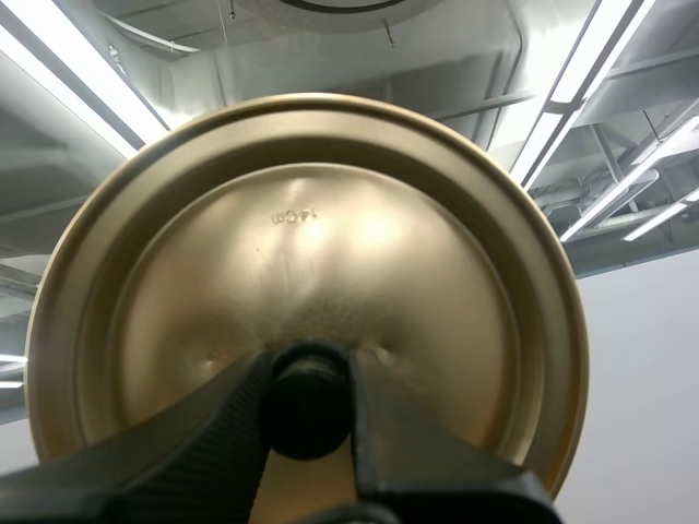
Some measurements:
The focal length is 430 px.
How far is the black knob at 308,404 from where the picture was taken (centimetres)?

11.1 cm.

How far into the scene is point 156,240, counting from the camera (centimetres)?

14.7 cm.

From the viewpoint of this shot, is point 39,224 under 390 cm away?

Yep.

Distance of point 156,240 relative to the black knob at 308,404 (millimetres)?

81 mm.

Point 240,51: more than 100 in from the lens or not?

Nope.

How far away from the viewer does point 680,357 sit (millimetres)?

423 mm.

